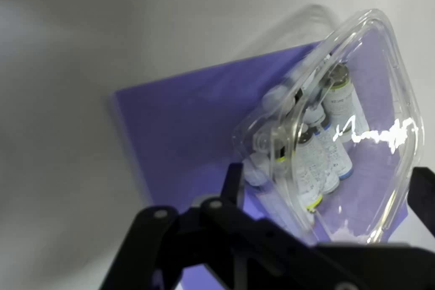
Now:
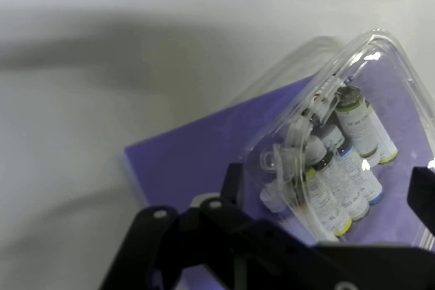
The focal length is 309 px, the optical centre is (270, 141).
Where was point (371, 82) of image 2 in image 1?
[356, 61]
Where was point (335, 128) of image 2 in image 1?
[318, 104]
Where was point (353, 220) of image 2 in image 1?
[324, 193]
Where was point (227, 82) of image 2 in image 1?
[223, 39]
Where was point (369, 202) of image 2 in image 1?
[340, 177]
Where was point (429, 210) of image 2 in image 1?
on the gripper
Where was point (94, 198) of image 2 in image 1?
[79, 143]
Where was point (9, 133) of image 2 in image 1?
out of view
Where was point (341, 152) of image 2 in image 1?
[322, 129]
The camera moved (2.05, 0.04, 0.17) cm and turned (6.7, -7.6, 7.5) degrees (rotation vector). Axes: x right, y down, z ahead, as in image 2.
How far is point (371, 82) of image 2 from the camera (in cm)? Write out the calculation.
In image 1: (356, 61)
Lens distortion: small
With the camera's turn undone = (356, 61) rotated by (-6.7, 7.6, -7.5) degrees = (390, 83)
Shift in x = 390 - 371 = 19 px
Pixels from centre = 390 - 270 = 120 px
Depth = (focal length * move right - pixels from centre * move ahead) / shift = (309 * 2.05 - 120 * 0.17) / 19 = (633.45 - 20.4) / 19 = 613.05 / 19 = 32.3 cm
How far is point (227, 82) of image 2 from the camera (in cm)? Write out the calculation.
In image 1: (223, 39)
Lens distortion: small
With the camera's turn undone = (223, 39) rotated by (-6.7, 7.6, -7.5) degrees = (255, 83)
Shift in x = 255 - 227 = 28 px
Pixels from centre = 255 - 270 = -15 px
Depth = (focal length * move right - pixels from centre * move ahead) / shift = (309 * 2.05 - (-15) * 0.17) / 28 = (633.45 - (-2.55)) / 28 = 636 / 28 = 22.7 cm
